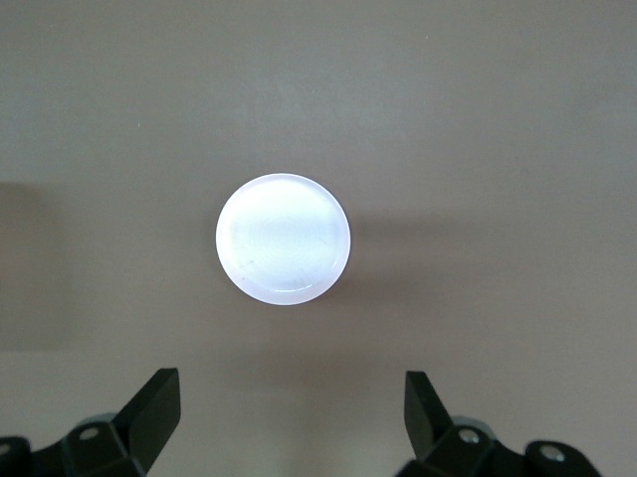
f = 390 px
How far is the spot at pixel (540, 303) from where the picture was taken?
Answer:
55.3 cm.
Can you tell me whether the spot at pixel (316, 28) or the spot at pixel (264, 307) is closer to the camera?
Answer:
The spot at pixel (316, 28).
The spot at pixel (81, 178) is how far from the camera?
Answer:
53.6 cm.
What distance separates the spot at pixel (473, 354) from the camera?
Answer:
57.1 cm.
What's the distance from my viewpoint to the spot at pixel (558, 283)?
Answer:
54.6 cm.
